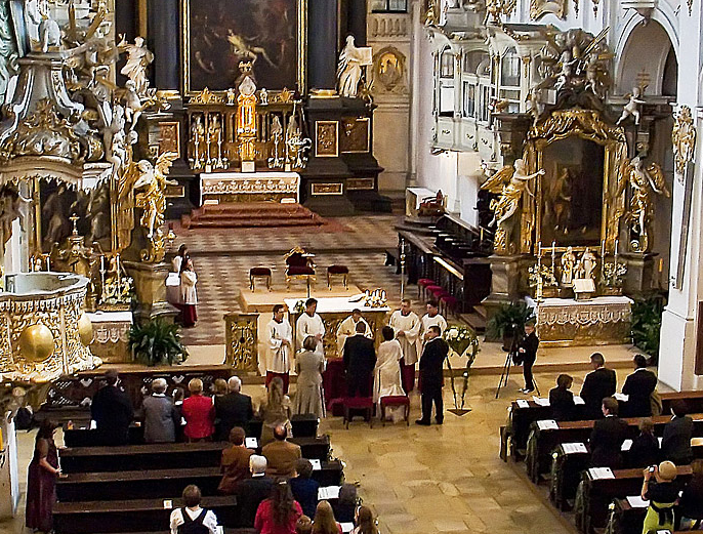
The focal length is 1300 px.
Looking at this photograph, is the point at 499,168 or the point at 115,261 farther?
the point at 499,168

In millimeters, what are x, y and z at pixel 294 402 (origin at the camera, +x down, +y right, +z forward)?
(1759, -739, 16846)

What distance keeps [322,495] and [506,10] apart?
16452 millimetres

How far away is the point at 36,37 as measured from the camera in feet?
48.3

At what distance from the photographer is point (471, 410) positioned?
707 inches

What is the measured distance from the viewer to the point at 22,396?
12880mm

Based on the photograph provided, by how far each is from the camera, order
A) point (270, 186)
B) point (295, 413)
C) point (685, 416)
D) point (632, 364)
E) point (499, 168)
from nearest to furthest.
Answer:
point (685, 416), point (295, 413), point (632, 364), point (499, 168), point (270, 186)

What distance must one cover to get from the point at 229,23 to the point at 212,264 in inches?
368

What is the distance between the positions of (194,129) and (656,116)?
619 inches

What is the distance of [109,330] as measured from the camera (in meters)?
19.4

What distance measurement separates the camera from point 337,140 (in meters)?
34.4

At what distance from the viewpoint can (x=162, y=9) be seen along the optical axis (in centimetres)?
3342

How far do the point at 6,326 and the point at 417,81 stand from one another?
23273 millimetres

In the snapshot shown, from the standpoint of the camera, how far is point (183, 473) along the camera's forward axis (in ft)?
42.1

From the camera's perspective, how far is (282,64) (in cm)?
3462

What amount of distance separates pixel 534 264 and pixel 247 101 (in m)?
14.1

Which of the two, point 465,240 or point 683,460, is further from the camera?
point 465,240

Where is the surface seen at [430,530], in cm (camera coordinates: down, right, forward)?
(279, 84, 1369)

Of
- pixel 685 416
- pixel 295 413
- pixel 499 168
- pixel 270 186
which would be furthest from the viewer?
pixel 270 186

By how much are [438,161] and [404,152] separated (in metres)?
4.13

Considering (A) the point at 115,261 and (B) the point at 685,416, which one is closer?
(B) the point at 685,416

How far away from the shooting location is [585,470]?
1339 centimetres

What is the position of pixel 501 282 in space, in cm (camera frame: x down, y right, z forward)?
(26, 251, 2161)
